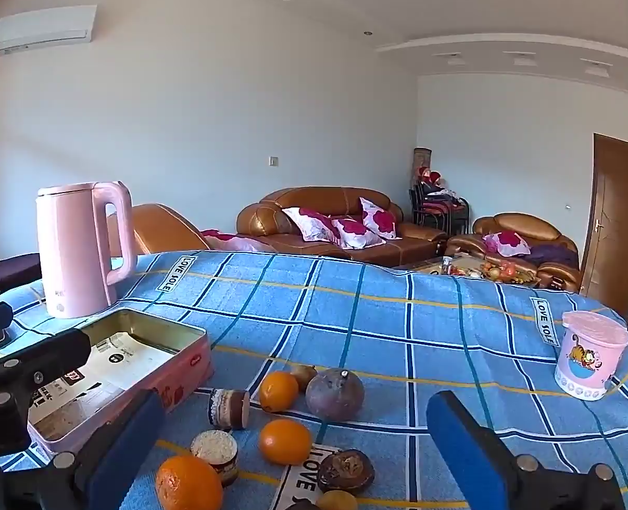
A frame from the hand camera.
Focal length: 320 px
Depth to the blue plaid cloth near (447, 327), please. (Unit: feet)
1.3 feet
What's nearer the camera in this picture, the spot at (218, 90) or the spot at (351, 93)?
the spot at (218, 90)
Report the depth value at the spot at (473, 254). (Unit: feet)
9.9 feet
depth of the spot at (283, 160)
(Unit: feet)
9.7 feet
Tell me how far into the scene the spot at (466, 167) sits, measured from the camera. (Unit: feet)
12.9 feet
